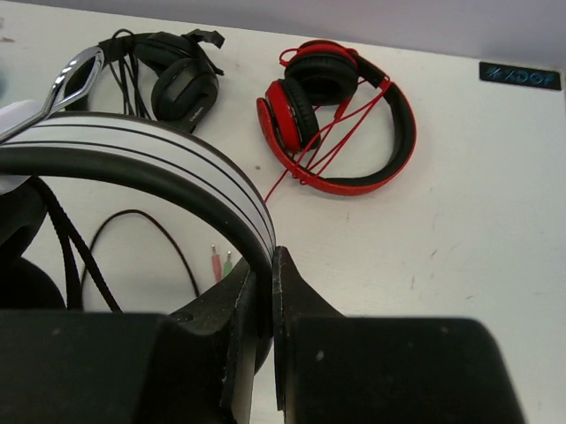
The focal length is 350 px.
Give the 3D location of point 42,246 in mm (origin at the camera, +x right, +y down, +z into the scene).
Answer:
(-290, 35, 412)

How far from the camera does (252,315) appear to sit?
0.08 metres

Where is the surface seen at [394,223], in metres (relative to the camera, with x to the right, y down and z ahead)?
(0.133, 0.007, 0.411)

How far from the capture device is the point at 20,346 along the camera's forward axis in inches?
1.29

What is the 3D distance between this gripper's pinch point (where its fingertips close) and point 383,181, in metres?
0.27

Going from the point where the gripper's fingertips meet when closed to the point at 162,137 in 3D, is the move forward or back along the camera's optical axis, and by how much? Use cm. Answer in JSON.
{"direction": "back", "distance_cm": 4.6}

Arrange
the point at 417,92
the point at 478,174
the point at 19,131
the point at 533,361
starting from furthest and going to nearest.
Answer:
the point at 417,92 → the point at 478,174 → the point at 533,361 → the point at 19,131

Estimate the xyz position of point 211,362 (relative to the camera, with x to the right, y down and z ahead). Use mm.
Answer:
(-11, 21, 51)

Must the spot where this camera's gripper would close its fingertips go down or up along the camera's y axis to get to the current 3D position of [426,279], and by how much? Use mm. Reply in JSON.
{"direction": "down", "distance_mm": 54}

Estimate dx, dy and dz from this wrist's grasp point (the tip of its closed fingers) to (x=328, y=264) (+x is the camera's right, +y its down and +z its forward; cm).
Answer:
(5.8, 3.8, 24.9)

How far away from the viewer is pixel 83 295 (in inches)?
15.49

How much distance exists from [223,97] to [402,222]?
0.29m

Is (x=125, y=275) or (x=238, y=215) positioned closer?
(x=238, y=215)

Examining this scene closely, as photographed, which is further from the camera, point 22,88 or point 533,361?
point 22,88

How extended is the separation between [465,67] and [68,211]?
55.9cm

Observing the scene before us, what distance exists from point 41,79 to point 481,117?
608 millimetres

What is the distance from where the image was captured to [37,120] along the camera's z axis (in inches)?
3.88

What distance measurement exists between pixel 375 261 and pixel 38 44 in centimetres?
56.7

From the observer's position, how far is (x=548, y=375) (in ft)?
1.17

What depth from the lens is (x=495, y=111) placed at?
0.45 meters

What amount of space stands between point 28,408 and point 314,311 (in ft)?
0.19

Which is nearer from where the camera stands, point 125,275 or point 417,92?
point 125,275

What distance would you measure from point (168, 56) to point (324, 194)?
9.73 inches

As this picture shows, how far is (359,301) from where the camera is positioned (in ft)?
1.26

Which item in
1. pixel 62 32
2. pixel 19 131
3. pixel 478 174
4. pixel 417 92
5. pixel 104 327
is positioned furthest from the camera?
pixel 62 32

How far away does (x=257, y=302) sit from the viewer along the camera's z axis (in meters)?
0.10

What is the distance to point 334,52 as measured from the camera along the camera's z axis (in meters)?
0.38
